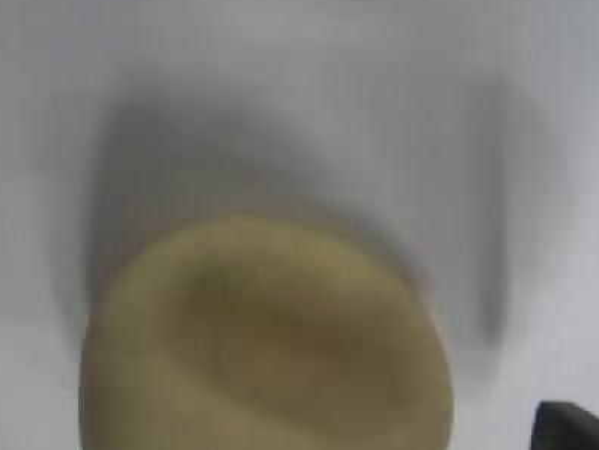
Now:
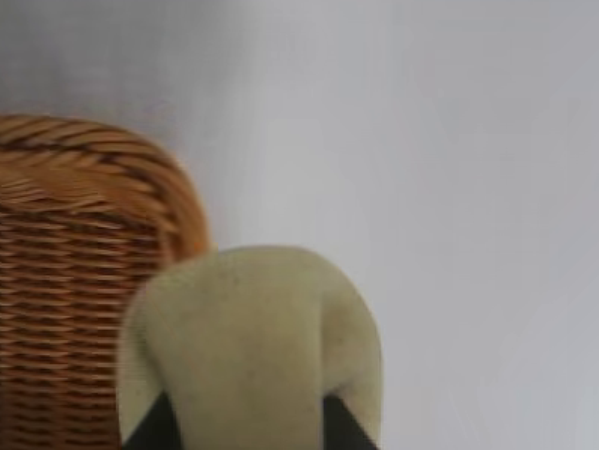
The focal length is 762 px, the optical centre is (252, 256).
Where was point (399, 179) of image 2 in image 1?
[25, 23]
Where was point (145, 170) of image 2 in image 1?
out of view
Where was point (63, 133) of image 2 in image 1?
out of view
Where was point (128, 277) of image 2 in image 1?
out of view
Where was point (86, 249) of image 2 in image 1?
out of view
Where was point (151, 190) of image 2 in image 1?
out of view
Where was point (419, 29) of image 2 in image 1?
out of view
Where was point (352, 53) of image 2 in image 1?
out of view
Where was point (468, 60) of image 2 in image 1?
out of view
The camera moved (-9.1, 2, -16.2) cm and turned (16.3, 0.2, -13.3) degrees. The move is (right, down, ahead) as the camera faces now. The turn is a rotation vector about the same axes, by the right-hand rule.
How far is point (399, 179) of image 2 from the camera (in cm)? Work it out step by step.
Same point in image 1: (25, 23)
Lens distortion: small
With the camera's turn undone = (25, 23) rotated by (-16.3, -0.2, 13.3) degrees = (66, 201)
Shift in x = 66 - 399 = -333 px
Pixels from centre = 66 - 252 = -186 px
Depth = (focal length · move right - pixels from centre · move ahead) / shift = (762 · (-9.1) - (-186) · (-16.2)) / (-333) = (-6934.2 - 3013.2) / (-333) = -9947.4 / (-333) = 29.9 cm
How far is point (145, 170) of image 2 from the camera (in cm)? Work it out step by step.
Same point in image 1: out of view, so can't triangulate
Depth by eye ≈ 21.8 cm
